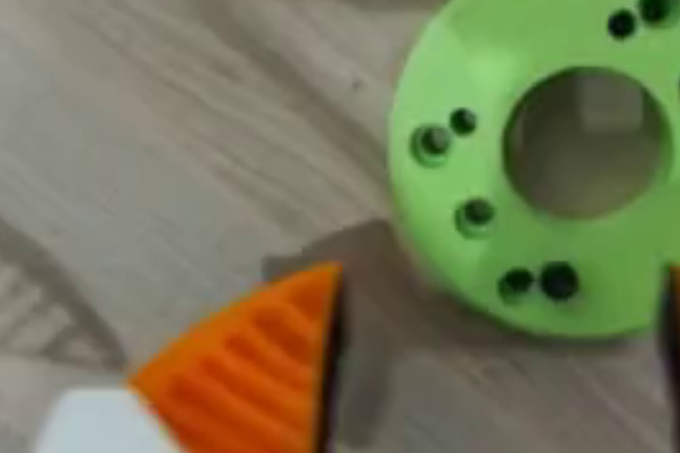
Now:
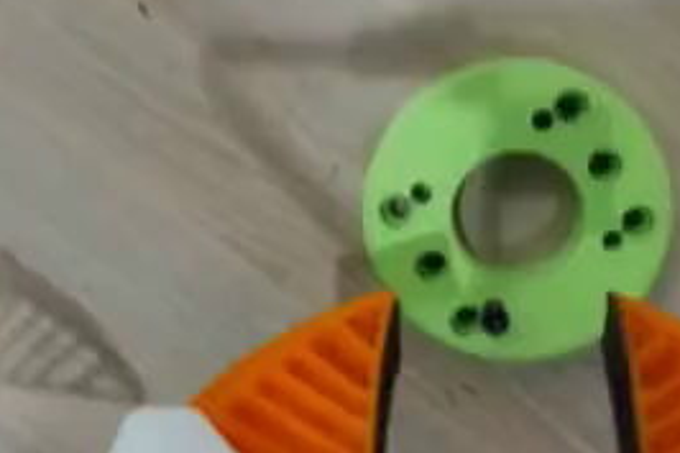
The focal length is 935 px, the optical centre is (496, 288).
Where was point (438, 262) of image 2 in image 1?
[483, 212]
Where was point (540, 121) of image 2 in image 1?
[619, 26]
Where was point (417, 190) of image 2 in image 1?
[459, 118]
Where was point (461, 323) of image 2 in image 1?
[511, 289]
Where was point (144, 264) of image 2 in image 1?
[125, 204]
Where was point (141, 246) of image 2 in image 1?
[121, 182]
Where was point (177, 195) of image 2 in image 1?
[164, 119]
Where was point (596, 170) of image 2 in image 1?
out of view
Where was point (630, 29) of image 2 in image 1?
out of view
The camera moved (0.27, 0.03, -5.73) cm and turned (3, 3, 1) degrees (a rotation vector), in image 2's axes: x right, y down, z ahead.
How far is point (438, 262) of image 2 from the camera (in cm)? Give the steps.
Same point in image 1: (483, 212)
Lens distortion: small
With the camera's turn undone = (483, 212) rotated by (-3, -3, -1) degrees = (433, 262)
Parallax in x = 433 − 438 = -5 px, too small to triangulate
Estimated depth ≈ 27.6 cm
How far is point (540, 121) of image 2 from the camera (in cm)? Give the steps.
Same point in image 1: (619, 26)
Lens distortion: small
With the camera's turn undone = (619, 26) rotated by (-3, -3, -1) degrees = (564, 78)
Parallax in y = 78 − 121 = -43 px
Pixels from centre = 78 − 288 = -210 px
Depth = (focal length × move down − pixels from centre × move ahead) ÷ parallax = (935 × 0.03 − (-210) × (-5.73)) ÷ (-43) = (28.05 − 1203.3) ÷ (-43) = -1175.25 ÷ (-43) = 27.3 cm
